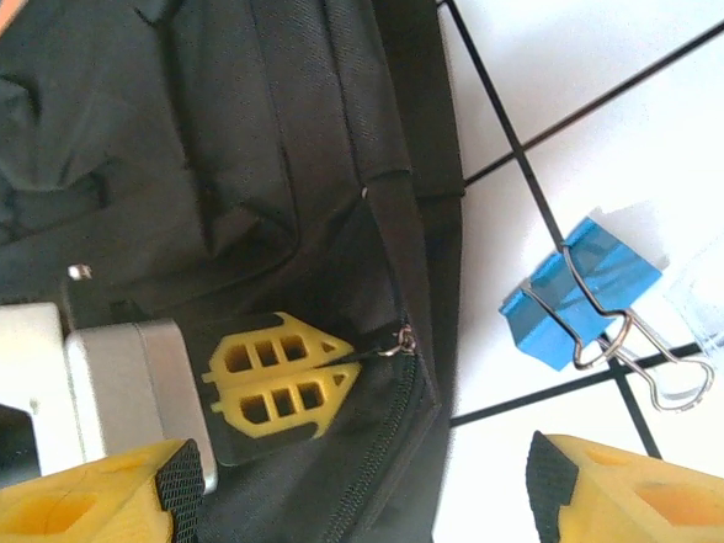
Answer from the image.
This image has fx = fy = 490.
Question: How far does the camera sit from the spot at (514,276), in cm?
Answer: 20.8

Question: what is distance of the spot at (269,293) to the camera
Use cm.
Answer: 22.4

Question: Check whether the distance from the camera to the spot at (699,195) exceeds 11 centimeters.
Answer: Yes

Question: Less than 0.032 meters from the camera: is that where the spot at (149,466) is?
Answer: No

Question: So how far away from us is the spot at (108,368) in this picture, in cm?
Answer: 10.4

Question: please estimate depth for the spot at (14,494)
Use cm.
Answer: 6.8

